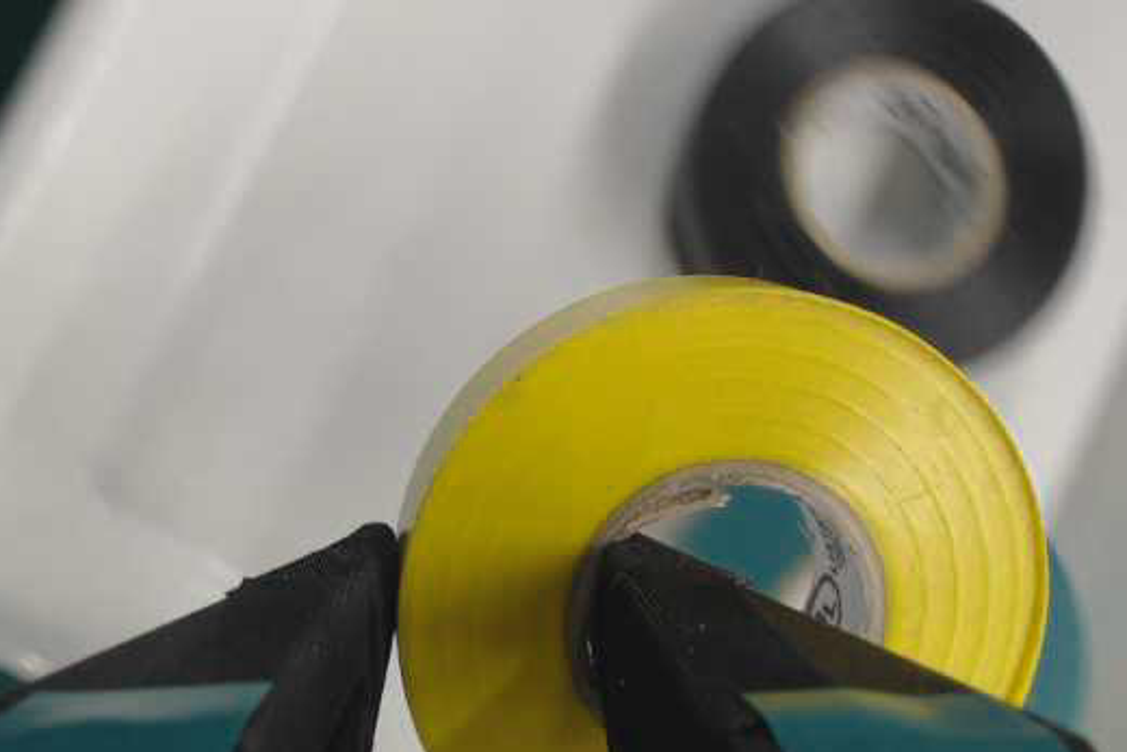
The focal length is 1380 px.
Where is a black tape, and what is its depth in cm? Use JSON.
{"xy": [735, 226], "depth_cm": 23.6}
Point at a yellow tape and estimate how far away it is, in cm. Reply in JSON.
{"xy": [649, 380], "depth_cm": 13.5}
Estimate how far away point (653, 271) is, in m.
0.251
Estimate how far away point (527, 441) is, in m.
0.136
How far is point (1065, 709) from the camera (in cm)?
22.8
